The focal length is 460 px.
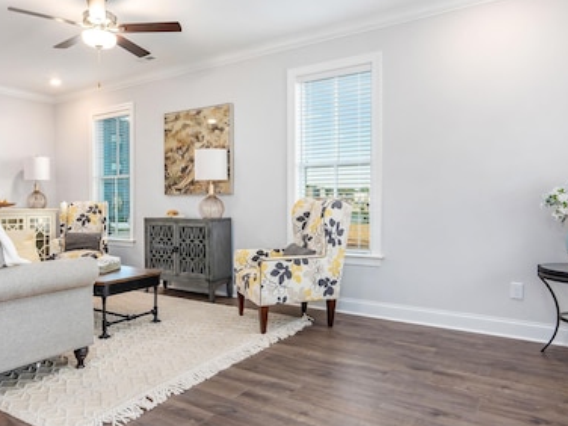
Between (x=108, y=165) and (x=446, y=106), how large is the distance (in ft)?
13.9

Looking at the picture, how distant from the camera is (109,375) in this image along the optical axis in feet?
8.45

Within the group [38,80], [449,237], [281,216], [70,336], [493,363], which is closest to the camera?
[70,336]

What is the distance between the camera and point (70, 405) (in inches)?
85.5

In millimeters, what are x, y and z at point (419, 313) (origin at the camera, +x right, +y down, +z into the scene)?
(1093, 831, 3973)

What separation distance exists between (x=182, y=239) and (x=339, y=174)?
176 centimetres

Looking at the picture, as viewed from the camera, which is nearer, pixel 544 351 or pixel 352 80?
pixel 544 351

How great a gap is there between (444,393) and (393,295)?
152 cm

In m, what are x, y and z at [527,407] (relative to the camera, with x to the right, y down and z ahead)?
(1.19, 0.96, 2.46)

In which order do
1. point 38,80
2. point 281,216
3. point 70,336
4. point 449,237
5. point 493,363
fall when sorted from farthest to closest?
1. point 38,80
2. point 281,216
3. point 449,237
4. point 493,363
5. point 70,336

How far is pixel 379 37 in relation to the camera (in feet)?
13.4

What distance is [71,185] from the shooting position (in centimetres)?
626

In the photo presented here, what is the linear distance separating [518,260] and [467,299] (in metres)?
0.48

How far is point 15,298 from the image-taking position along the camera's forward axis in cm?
222

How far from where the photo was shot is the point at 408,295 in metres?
4.02

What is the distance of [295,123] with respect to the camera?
14.7 feet

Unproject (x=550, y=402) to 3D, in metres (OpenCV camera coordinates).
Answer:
(1.33, 0.96, 2.52)

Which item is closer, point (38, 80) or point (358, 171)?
point (358, 171)

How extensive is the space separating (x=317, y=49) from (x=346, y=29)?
319 millimetres

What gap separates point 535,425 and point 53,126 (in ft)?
21.6

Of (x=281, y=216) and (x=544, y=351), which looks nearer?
(x=544, y=351)

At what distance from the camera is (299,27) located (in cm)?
422

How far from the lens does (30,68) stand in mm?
5013
